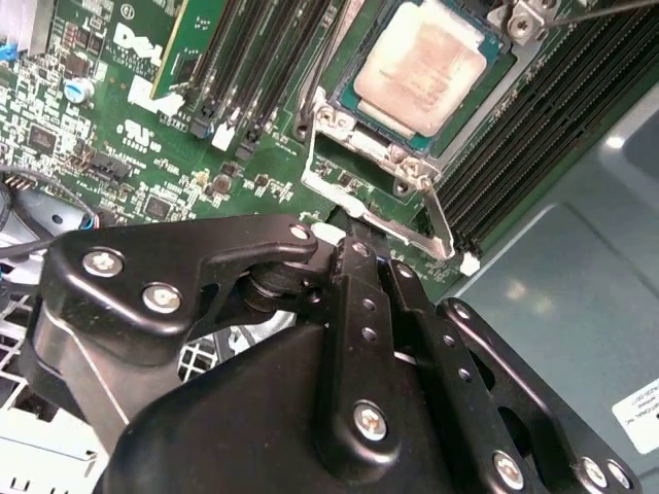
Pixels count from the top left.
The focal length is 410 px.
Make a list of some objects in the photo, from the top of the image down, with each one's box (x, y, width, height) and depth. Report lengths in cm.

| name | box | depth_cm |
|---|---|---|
| green motherboard | [0, 0, 659, 298] | 18.1 |
| black RAM slot | [252, 0, 80, 135] | 17.5 |
| black RAM slot | [228, 0, 76, 115] | 15.8 |
| black RAM slot | [193, 0, 48, 89] | 16.4 |
| black RAM slot | [202, 0, 69, 119] | 17.0 |
| black RAM slot | [450, 14, 194, 209] | 18.2 |
| black RAM slot | [440, 19, 171, 189] | 16.5 |
| black RAM slot | [453, 29, 201, 205] | 17.8 |
| black RAM slot | [455, 71, 167, 166] | 18.9 |

